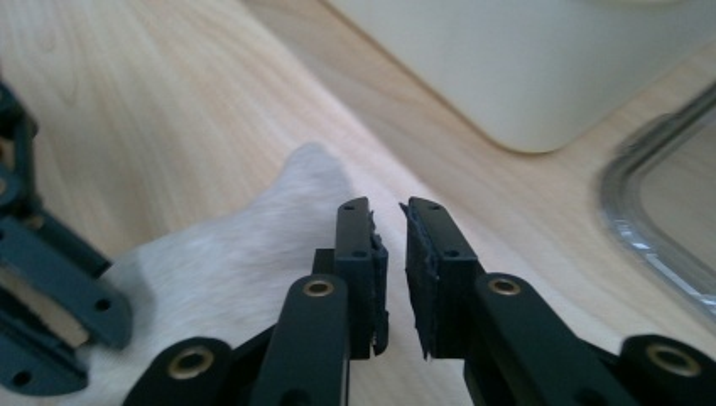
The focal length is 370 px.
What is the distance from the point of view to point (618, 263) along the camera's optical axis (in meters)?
0.14

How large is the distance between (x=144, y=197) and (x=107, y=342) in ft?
0.25

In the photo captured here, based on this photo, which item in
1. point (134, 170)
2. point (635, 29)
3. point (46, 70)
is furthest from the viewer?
point (46, 70)

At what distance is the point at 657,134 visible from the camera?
0.552 ft

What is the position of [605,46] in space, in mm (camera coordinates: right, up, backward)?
(78, 49, -114)

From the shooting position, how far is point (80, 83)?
186 millimetres

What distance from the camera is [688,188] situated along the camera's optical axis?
0.15 meters

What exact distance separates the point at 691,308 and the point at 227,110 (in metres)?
0.21

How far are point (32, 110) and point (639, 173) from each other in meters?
0.28

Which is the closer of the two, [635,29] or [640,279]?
[635,29]

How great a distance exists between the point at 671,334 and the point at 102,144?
0.24 metres

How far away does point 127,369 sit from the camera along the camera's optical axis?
3.58 inches

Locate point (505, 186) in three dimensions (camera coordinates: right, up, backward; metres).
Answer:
(0.063, 0.007, -0.157)

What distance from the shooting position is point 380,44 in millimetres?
200

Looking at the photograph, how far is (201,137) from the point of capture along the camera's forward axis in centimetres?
16.8

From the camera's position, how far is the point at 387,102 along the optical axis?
18.3cm

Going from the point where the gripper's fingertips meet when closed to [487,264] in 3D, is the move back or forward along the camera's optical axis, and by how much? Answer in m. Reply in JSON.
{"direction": "forward", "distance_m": 0.026}

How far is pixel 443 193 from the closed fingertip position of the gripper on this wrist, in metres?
0.05

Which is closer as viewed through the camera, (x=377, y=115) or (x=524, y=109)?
(x=524, y=109)

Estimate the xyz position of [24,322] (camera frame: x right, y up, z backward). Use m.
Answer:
(-0.083, -0.030, -0.091)

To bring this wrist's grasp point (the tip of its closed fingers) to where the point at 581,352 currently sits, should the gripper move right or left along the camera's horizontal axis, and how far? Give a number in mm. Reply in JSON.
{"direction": "right", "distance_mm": 22}

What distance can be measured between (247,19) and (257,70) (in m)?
0.05

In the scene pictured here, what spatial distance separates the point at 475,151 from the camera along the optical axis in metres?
0.17

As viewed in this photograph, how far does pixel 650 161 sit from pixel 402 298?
127mm

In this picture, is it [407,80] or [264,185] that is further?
[407,80]

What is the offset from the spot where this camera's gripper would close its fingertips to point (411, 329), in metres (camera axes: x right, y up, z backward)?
(0.009, -0.036, -0.013)

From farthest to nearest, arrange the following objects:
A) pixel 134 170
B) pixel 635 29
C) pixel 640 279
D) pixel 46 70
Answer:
pixel 46 70
pixel 134 170
pixel 640 279
pixel 635 29
